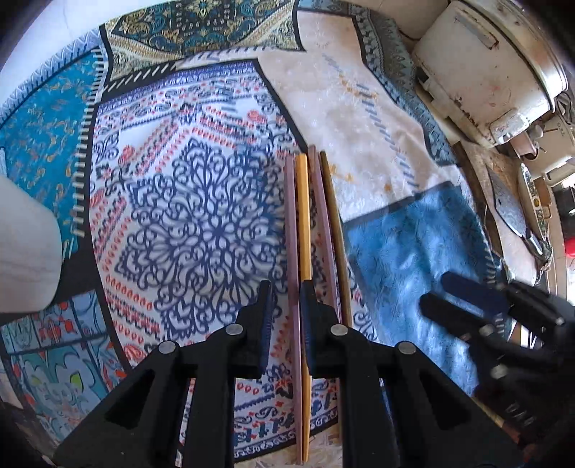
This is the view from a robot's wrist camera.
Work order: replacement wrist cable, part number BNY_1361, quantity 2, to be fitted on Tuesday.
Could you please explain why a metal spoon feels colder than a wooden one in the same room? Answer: Metal conducts heat away from your hand faster than wood does.
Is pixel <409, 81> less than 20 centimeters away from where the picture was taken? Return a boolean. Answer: False
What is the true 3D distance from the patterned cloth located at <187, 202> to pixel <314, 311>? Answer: 10.2 centimeters.
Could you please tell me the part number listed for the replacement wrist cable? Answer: BNY_1361
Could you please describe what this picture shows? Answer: Black gripper fingers are positioned over several thin, coloured sticks lying on a patterned patchwork cloth, with a pot and other items around the edges.
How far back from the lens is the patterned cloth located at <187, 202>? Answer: 13.2 centimeters.
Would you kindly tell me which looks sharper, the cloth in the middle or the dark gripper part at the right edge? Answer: The cloth in the middle
